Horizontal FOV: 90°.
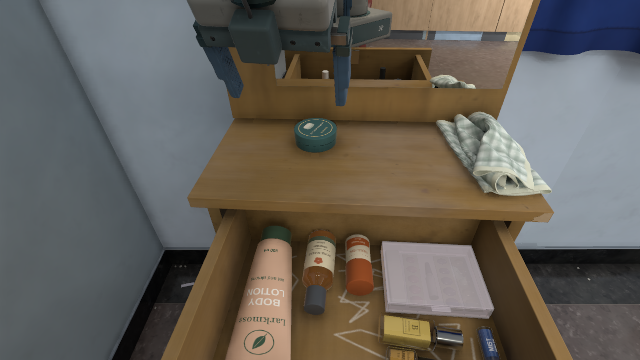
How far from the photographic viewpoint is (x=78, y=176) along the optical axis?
2.616 feet

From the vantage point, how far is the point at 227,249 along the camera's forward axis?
0.41 m

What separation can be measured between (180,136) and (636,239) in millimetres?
1575

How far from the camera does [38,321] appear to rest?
26.95 inches

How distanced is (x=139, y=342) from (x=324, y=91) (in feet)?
3.33

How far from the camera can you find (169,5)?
2.277 ft

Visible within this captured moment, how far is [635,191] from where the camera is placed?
1.00m

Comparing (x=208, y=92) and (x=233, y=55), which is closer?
(x=233, y=55)

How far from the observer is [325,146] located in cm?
48.1

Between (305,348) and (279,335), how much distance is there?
0.116 feet

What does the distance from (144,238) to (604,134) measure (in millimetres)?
1424

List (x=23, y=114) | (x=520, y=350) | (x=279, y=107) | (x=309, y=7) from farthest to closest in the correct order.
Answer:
(x=23, y=114) > (x=279, y=107) > (x=520, y=350) > (x=309, y=7)

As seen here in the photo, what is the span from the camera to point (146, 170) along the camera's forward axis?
3.209 feet

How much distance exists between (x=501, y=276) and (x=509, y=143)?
0.599 feet

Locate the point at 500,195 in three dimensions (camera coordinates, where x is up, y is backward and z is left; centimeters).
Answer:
(-1.9, -40.3, -22.7)

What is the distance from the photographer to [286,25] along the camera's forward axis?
0.25 m

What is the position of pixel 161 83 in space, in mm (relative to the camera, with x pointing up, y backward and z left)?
(242, -804, 398)

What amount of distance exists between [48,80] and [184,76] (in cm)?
28.3

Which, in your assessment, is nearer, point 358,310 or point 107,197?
point 358,310

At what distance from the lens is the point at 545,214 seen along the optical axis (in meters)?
0.38

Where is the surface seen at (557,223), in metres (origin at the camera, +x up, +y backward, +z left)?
(-0.149, -1.098, -0.813)

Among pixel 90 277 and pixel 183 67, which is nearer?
pixel 183 67

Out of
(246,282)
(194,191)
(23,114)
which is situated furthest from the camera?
(23,114)
